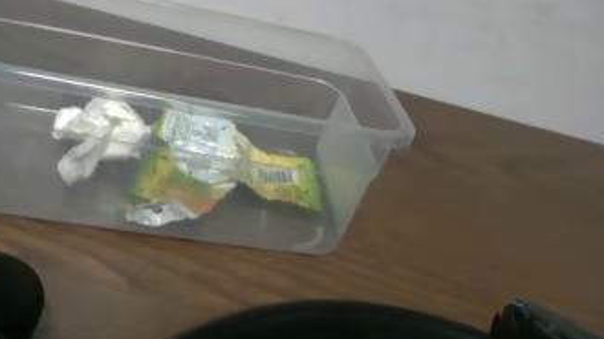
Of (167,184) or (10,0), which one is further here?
(10,0)

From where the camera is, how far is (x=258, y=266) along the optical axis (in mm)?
359

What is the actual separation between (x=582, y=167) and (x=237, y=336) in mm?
445

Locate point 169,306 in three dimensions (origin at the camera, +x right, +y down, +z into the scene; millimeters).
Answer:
(-70, 72, 311)

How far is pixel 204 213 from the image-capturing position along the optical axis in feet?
1.111

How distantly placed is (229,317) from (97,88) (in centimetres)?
13.1

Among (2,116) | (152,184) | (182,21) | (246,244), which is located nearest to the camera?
(2,116)

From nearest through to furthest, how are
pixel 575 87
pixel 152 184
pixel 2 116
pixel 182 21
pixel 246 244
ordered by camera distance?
pixel 2 116, pixel 152 184, pixel 246 244, pixel 182 21, pixel 575 87

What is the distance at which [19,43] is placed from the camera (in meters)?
0.380

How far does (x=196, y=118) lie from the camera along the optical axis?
295mm

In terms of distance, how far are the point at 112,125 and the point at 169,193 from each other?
2.12 inches

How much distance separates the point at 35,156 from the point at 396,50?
0.405 metres

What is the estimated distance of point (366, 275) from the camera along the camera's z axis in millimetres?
385

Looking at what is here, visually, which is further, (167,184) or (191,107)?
(167,184)

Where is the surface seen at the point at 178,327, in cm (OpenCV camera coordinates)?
(-6.4, 8.0, 30.4)

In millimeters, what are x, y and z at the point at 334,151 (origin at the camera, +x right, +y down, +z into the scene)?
(16, -10, 324)

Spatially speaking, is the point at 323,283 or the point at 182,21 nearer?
the point at 323,283

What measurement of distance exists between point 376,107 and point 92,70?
7.73 inches

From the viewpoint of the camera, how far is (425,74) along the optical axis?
2.045ft

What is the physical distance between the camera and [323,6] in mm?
581

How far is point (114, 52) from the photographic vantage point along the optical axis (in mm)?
397

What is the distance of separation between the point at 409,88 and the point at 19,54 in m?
0.391

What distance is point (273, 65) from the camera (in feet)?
1.370
